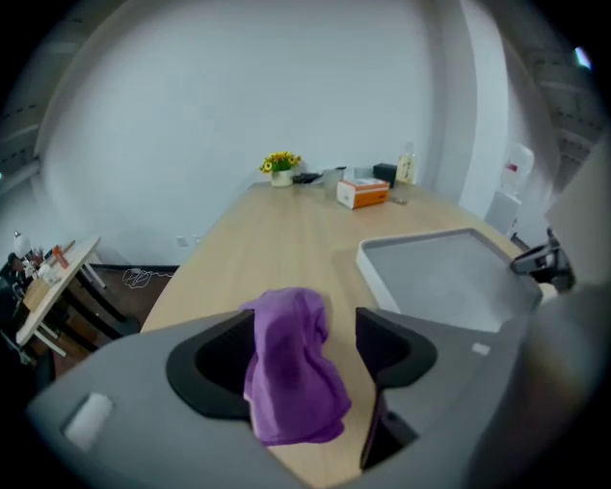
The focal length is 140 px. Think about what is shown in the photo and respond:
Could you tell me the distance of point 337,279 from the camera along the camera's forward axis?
0.712 feet

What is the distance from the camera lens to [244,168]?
74.2 cm

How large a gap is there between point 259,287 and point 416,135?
1161mm

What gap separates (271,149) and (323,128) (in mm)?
305

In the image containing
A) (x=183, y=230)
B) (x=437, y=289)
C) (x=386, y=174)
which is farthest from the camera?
(x=183, y=230)

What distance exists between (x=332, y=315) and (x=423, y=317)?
0.117m

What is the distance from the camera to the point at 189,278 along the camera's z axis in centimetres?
22.6

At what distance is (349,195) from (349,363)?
40.9cm

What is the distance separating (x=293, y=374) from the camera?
101 millimetres

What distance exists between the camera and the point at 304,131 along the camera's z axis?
2.137 feet

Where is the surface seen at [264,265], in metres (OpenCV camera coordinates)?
(-0.072, 0.038, 0.249)

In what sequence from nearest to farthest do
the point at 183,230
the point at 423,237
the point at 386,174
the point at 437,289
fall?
the point at 437,289 → the point at 423,237 → the point at 386,174 → the point at 183,230

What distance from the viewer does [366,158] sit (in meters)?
0.746

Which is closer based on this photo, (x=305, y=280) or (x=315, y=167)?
(x=305, y=280)

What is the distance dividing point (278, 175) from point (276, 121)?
31.8 centimetres

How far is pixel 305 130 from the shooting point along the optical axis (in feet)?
2.124

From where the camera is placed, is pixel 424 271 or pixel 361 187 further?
pixel 361 187

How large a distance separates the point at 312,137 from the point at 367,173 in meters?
0.389

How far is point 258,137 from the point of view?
0.650 meters

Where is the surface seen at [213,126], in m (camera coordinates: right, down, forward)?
(-0.507, -0.640, 0.577)

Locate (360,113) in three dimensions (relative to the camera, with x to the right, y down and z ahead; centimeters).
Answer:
(30.1, -71.1, 59.0)

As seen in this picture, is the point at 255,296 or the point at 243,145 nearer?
the point at 255,296

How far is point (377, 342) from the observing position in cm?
6.2
